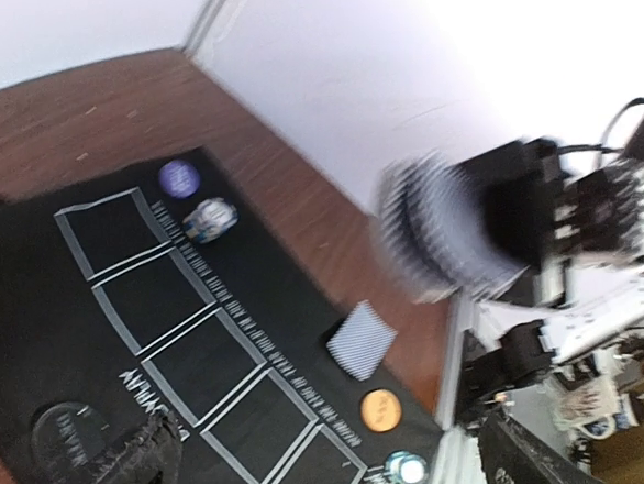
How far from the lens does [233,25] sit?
1.987 ft

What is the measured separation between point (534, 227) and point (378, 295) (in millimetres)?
358

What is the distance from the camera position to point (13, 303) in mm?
219

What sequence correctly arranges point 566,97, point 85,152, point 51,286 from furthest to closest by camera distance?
1. point 566,97
2. point 85,152
3. point 51,286

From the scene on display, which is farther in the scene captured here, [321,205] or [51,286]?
[321,205]

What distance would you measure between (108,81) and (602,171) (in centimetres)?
56.3

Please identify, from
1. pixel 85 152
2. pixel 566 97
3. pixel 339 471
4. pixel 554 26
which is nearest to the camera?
pixel 339 471

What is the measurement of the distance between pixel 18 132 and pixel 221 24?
17.43 inches

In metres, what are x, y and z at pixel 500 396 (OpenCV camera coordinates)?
(0.305, 0.263, 0.545)

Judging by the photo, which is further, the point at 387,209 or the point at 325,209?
the point at 325,209

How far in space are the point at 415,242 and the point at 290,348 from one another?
271mm

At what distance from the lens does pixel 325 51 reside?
22.48 inches

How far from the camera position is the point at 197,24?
1.946ft

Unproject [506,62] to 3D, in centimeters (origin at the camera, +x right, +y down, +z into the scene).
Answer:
(28.0, -27.6, 47.3)

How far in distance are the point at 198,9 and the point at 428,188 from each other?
25.86 inches

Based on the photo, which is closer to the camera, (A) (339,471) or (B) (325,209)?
(A) (339,471)

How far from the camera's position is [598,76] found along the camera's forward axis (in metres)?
0.422

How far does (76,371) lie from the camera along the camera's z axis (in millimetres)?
230

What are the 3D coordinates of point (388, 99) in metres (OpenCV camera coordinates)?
(0.109, -0.235, 0.573)

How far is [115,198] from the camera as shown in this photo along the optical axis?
13.30 inches

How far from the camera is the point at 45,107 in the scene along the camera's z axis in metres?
0.345

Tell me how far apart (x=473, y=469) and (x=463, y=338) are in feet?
0.755

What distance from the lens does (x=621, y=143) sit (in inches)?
17.86
